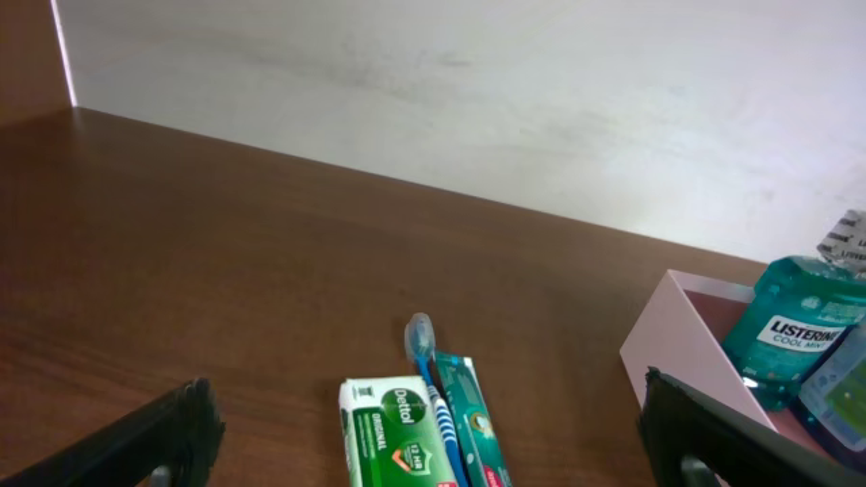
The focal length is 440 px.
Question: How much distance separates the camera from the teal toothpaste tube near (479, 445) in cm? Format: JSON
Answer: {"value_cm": 26.3}

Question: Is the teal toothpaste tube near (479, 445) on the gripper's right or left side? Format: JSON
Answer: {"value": "right"}

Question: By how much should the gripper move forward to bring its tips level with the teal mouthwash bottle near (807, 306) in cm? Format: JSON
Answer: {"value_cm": 18.2}

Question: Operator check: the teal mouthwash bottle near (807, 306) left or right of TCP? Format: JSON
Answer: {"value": "right"}

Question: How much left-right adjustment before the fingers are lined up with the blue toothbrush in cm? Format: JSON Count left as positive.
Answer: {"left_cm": 1.0}

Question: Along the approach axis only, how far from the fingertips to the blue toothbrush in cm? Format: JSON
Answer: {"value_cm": 19.5}

